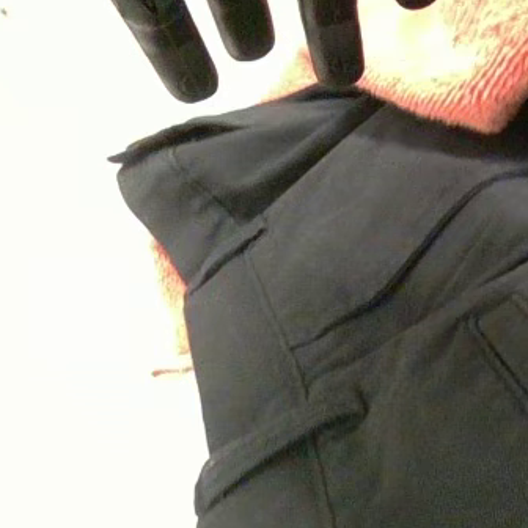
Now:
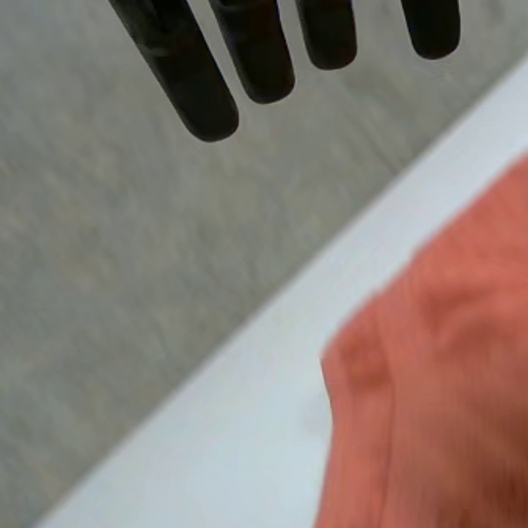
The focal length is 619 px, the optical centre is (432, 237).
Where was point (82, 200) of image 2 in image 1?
out of view
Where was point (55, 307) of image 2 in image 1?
out of view
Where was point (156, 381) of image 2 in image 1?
out of view
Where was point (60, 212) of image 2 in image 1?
out of view
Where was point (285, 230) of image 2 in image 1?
out of view
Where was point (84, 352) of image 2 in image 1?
out of view
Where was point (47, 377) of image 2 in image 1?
out of view
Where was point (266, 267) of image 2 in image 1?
out of view
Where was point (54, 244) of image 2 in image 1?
out of view
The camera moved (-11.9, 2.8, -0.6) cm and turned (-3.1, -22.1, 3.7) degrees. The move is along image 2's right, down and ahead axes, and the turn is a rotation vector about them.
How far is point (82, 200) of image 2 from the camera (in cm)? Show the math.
Same point in image 1: out of view, so can't triangulate
Estimated depth ~ 57.7 cm
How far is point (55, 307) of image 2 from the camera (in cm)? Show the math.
Same point in image 1: out of view, so can't triangulate
Estimated depth ~ 58.2 cm
